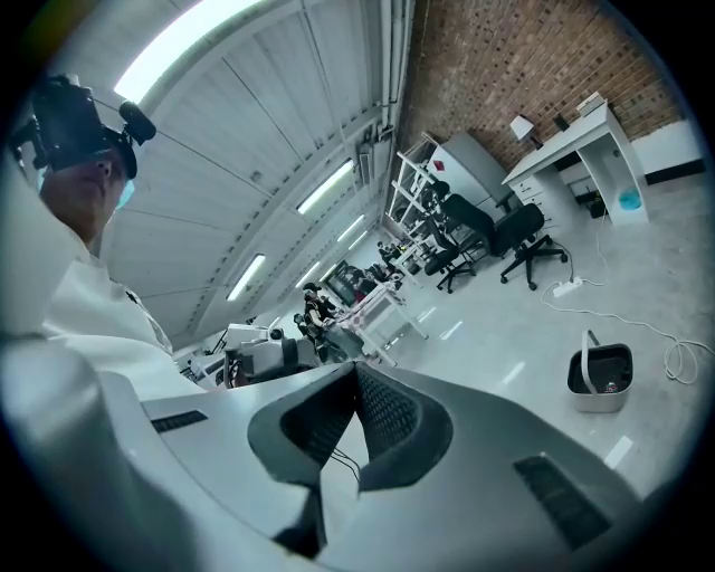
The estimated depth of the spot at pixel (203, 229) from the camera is 1624 mm.
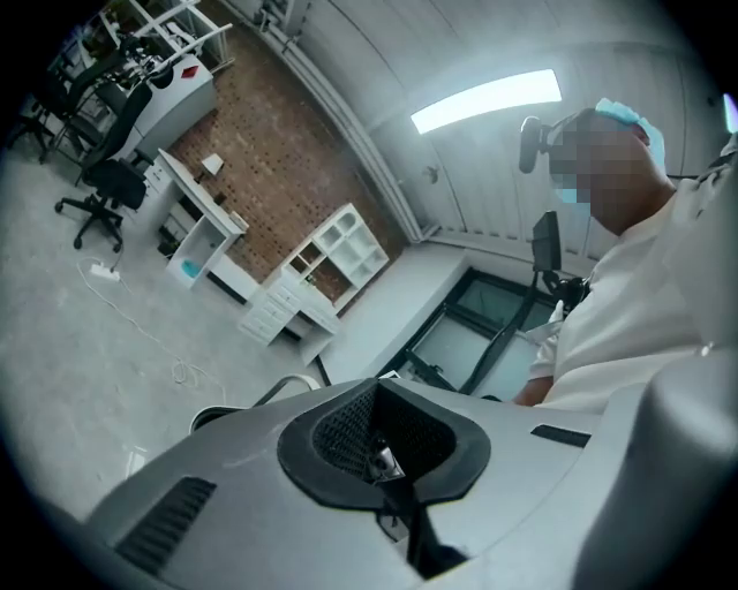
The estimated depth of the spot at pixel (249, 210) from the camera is 1660 mm.
